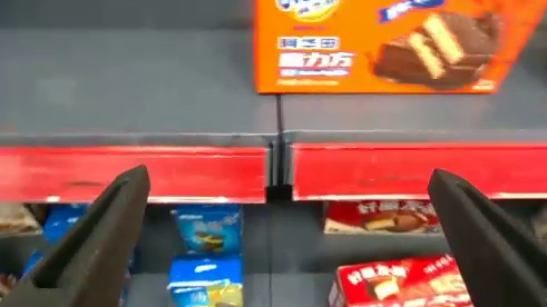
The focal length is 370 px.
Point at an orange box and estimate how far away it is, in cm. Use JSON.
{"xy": [400, 40], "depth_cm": 24.0}
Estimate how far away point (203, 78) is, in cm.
28.8
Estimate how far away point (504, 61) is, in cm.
25.0
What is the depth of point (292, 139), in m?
0.251
